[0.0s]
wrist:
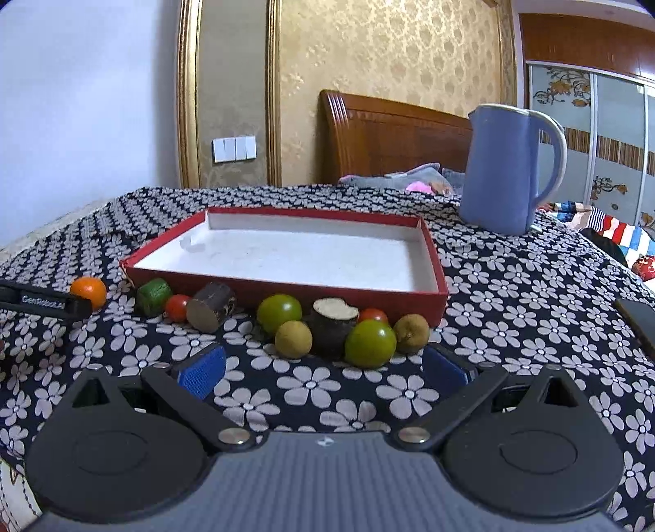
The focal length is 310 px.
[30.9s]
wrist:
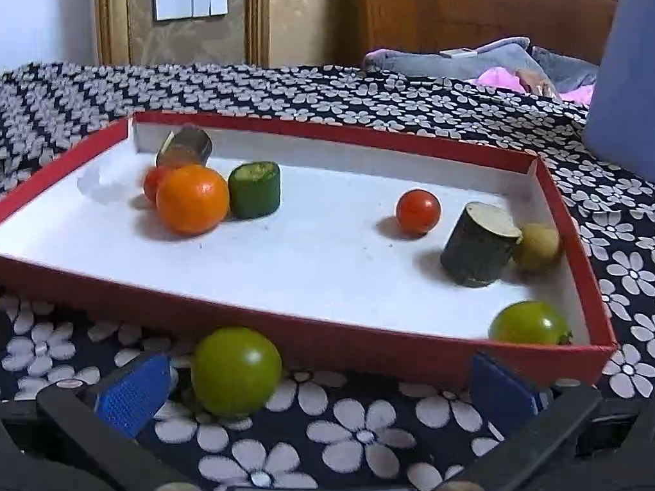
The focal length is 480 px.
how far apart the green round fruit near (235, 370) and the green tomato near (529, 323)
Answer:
About 117 mm.
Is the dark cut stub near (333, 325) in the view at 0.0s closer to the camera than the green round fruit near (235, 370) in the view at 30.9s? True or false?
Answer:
False.
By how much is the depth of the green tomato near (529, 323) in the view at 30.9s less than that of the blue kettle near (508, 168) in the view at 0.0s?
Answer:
260 mm.
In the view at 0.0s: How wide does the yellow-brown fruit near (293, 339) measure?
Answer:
About 27 mm.
